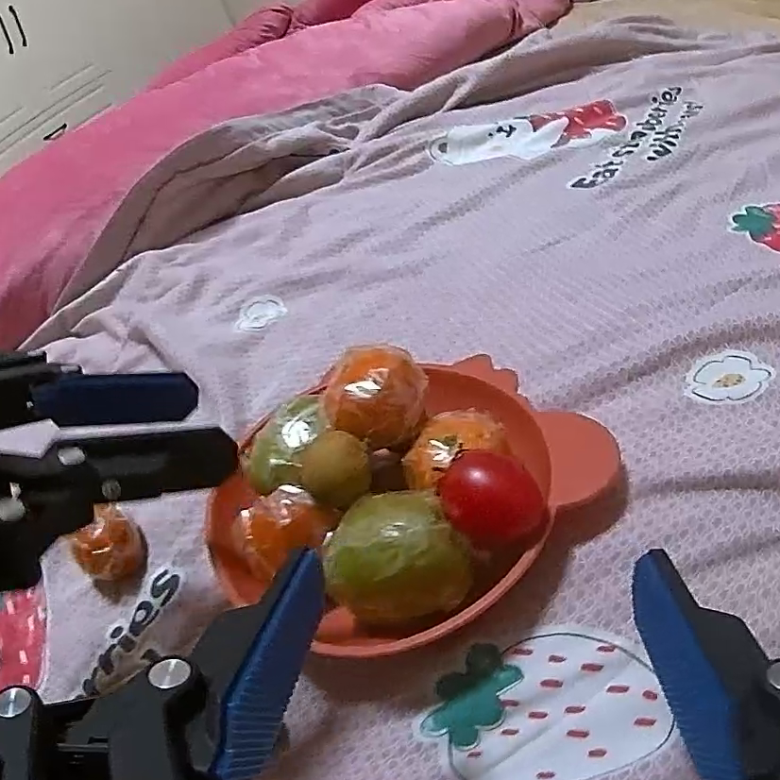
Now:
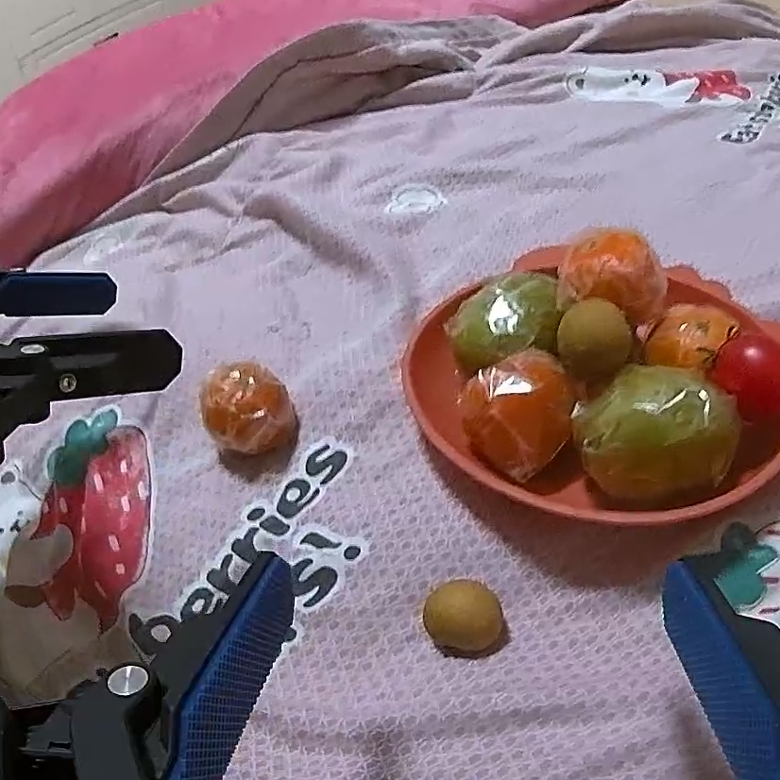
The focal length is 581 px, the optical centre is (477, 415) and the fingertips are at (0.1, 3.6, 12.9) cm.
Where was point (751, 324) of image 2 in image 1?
[518, 423]
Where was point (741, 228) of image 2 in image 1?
[566, 292]
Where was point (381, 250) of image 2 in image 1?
[217, 375]
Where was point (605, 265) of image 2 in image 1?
[345, 394]
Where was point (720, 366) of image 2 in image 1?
[443, 491]
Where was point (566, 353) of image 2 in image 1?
[308, 489]
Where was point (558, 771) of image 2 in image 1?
out of view
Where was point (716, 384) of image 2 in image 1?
[440, 511]
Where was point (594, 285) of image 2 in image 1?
[337, 415]
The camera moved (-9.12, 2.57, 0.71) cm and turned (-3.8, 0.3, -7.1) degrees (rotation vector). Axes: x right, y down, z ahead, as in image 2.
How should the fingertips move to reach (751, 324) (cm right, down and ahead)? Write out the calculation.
In image 1: (518, 423)
Lens distortion: too large to triangulate
Estimated depth ≈ 21.3 cm
Right of the camera ≈ 11.0 cm
Down from the camera ≈ -3.6 cm
From the fingertips = (right, down, depth) − fingertips = (11.0, -3.6, 21.3) − (0.1, 3.6, 12.9) = (10.9, -7.2, 8.4) cm
Would closing now pinch that exact spot? no
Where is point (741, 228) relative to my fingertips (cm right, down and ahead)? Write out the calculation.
In image 1: (566, 292)
Lens distortion: too large to triangulate
Estimated depth ≈ 27.6 cm
Right of the camera ≈ 14.1 cm
Down from the camera ≈ -10.0 cm
From the fingertips = (right, down, depth) − fingertips = (14.1, -10.0, 27.6) − (0.1, 3.6, 12.9) = (14.0, -13.6, 14.7) cm
Would closing now pinch that exact spot? no
